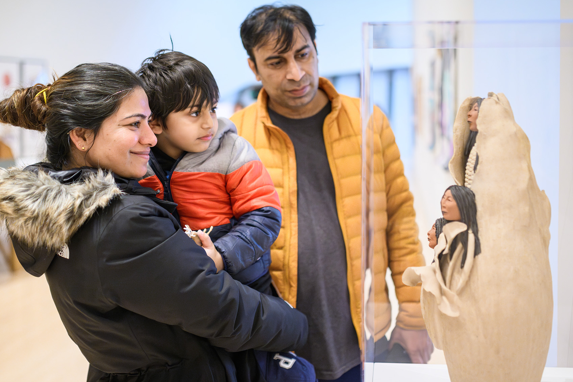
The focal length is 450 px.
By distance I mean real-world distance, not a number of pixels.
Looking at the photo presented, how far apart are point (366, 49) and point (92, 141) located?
1.94 ft

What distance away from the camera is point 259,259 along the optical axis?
1160mm

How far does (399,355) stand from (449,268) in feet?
0.92

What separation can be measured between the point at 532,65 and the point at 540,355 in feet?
1.83

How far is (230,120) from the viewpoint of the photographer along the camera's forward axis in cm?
155

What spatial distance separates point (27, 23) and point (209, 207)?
400 cm

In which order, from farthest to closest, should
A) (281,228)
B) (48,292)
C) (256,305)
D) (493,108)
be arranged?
(48,292) > (281,228) > (256,305) > (493,108)

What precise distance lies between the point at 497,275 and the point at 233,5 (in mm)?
5831

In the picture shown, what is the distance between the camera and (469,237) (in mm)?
833

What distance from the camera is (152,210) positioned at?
863 millimetres

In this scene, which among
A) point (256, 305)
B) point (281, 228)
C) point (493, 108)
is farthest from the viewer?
point (281, 228)

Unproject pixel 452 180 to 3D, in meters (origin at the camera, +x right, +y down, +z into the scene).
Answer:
(0.32, -0.02, 0.86)

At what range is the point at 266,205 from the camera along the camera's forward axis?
114 cm

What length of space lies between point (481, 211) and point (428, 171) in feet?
0.45

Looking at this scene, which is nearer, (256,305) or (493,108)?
(493,108)

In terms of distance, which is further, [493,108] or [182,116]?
[182,116]

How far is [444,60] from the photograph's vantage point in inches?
35.4

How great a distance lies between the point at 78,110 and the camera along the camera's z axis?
88cm

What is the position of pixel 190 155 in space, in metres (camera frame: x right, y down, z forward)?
(-0.25, -0.09, 1.15)

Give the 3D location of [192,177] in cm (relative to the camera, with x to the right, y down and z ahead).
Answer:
(-24, -3, 112)

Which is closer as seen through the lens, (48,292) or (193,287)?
(193,287)

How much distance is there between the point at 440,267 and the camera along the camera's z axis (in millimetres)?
867

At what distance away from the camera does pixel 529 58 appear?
0.86 m
